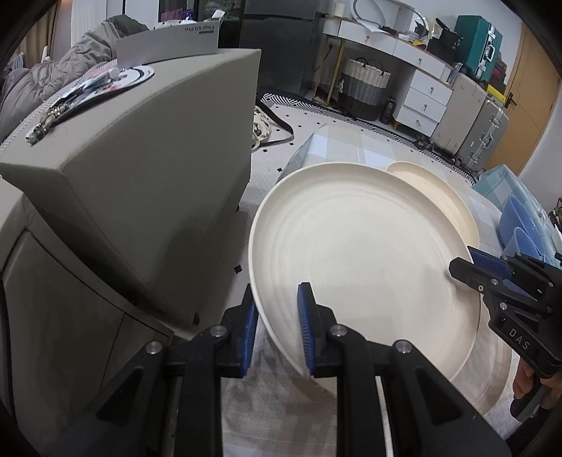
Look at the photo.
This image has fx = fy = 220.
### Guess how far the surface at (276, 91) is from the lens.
1346 mm

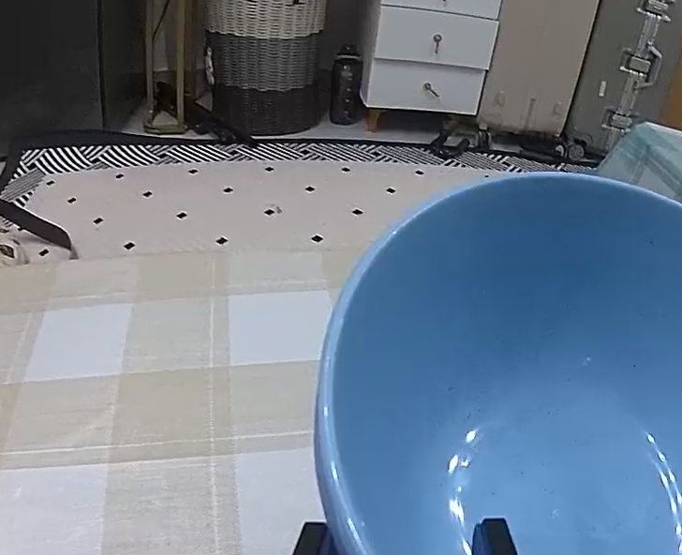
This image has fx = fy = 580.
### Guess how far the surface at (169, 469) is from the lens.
303 mm

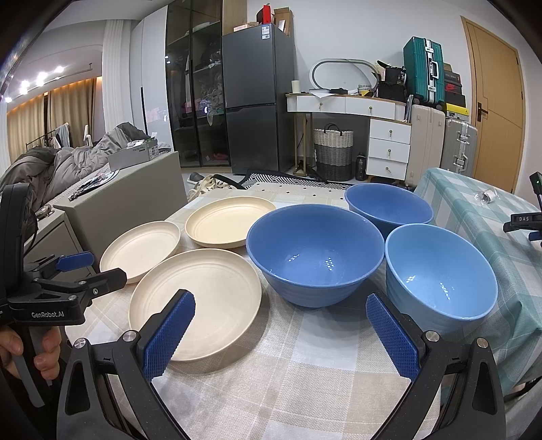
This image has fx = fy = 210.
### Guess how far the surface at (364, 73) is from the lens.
1404 mm

